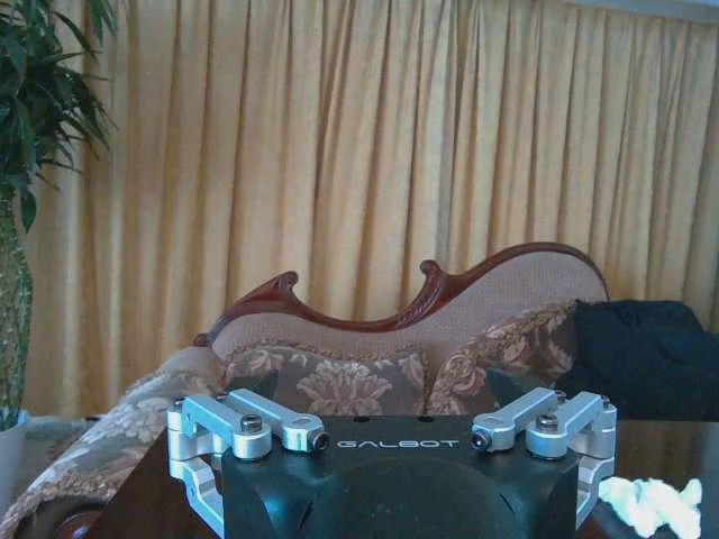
[INFO] lens-to-point at (145, 363) distance: 2.2 meters.
[INFO] the point at (223, 334) ↔ the point at (566, 210) distance: 1.9 meters.
[INFO] the point at (413, 79) depth (from camera): 2.2 meters.
[INFO] the point at (563, 256) z distance from camera: 1.8 meters.
[INFO] distance camera to the point at (223, 334): 1.7 meters.
[INFO] distance camera to the point at (25, 83): 1.4 meters.
[INFO] the point at (566, 210) observed depth: 2.4 meters.
